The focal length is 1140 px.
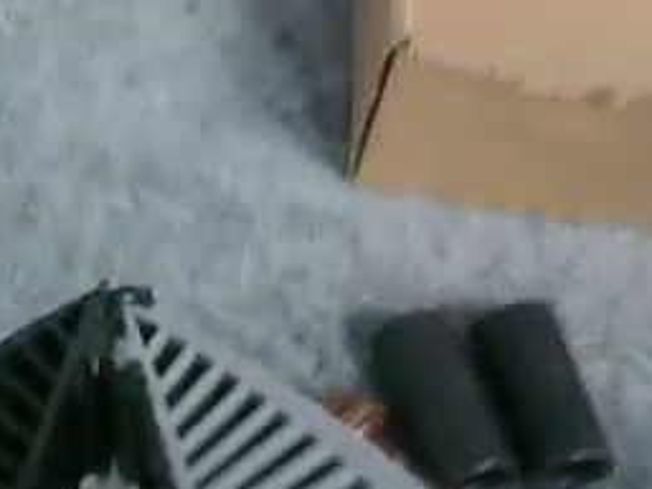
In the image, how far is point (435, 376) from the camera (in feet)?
0.749

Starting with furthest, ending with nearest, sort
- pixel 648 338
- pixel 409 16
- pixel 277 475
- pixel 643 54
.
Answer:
1. pixel 643 54
2. pixel 648 338
3. pixel 409 16
4. pixel 277 475

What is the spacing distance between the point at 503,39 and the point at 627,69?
0.104 ft

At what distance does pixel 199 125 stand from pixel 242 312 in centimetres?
5.2

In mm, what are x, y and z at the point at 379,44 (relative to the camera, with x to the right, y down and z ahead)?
(12, -43, 248)

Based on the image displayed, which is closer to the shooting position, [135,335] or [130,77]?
[135,335]

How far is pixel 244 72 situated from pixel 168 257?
0.194 feet

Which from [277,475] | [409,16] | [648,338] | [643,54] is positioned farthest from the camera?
[643,54]

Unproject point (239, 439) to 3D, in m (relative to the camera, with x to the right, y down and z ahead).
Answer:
(-0.008, 0.017, 0.101)

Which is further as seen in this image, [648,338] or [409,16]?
[648,338]

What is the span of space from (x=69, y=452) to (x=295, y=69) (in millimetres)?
190

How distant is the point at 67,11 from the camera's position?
28.5 cm

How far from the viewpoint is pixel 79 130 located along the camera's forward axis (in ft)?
0.865

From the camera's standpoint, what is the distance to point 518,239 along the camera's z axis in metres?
0.267

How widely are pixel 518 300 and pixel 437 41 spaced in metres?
0.084

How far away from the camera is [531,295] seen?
0.259 meters

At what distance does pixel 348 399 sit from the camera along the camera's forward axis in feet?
0.746

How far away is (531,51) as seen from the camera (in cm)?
29.9

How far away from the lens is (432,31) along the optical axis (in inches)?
11.70

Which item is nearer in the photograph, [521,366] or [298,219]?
[521,366]

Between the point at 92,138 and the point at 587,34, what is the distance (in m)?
0.134

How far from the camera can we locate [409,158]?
258 mm

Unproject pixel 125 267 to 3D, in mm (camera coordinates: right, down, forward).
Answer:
(-43, 5, 245)
